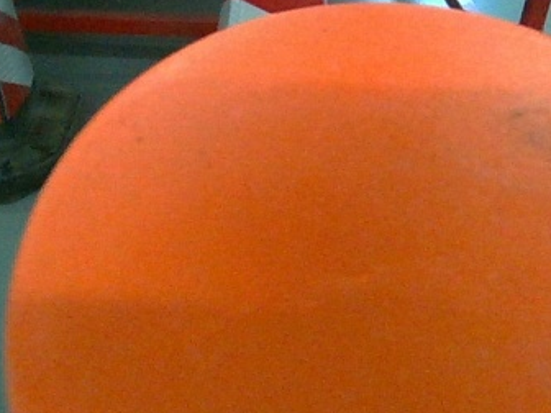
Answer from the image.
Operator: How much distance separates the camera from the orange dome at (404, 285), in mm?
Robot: 71 mm
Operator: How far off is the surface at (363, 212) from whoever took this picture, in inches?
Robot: 3.0 in
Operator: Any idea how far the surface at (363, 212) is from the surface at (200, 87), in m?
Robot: 0.032 m
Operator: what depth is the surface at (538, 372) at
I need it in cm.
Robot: 6.7 cm
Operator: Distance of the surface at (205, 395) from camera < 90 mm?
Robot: yes
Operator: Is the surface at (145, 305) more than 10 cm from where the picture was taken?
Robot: no
